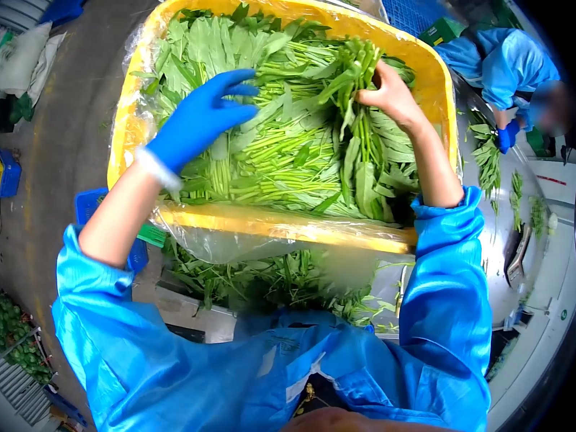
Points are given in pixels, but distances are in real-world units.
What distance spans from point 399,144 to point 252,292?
19.50 inches

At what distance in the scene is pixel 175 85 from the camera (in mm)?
295

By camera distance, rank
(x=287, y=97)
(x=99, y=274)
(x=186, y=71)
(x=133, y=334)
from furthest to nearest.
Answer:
(x=287, y=97) > (x=186, y=71) > (x=133, y=334) > (x=99, y=274)

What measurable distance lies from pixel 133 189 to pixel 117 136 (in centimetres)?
15.3

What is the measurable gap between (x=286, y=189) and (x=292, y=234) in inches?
5.04

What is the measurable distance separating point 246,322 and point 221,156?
0.41 m

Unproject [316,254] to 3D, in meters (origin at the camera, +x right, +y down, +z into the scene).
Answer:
(0.069, 0.089, 0.512)

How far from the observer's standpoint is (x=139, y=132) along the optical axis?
0.835 ft

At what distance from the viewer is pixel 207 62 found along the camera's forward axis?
31.2 centimetres

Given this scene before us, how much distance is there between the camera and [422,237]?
282 millimetres

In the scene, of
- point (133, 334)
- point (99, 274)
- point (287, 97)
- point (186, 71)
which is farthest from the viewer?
point (287, 97)

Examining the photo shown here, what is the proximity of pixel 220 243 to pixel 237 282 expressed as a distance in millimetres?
303

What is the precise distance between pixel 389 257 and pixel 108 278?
43.3 cm

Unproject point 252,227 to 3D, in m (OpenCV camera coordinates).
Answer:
(-0.048, 0.016, 0.299)

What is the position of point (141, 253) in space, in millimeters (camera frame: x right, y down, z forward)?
(-979, 256, 1244)

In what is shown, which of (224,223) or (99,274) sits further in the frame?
(224,223)

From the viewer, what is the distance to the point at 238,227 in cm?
29.3

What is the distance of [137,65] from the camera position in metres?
0.24

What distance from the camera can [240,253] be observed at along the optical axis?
280mm

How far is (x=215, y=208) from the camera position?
315 millimetres

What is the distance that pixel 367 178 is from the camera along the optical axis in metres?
0.39

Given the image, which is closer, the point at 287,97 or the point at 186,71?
the point at 186,71

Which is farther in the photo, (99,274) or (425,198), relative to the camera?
(425,198)
